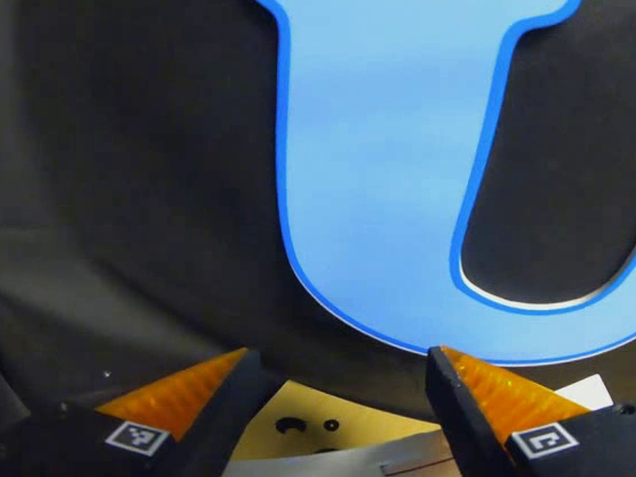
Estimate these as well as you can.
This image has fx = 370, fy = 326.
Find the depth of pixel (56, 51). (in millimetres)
about 237 millimetres

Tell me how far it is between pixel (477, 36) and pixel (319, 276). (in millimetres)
about 181 millimetres

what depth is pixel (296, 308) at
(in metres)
about 0.282 metres

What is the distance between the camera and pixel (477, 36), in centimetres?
about 12.2 centimetres

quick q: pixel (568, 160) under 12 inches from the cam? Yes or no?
yes

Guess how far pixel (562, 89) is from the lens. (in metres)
about 0.120 metres

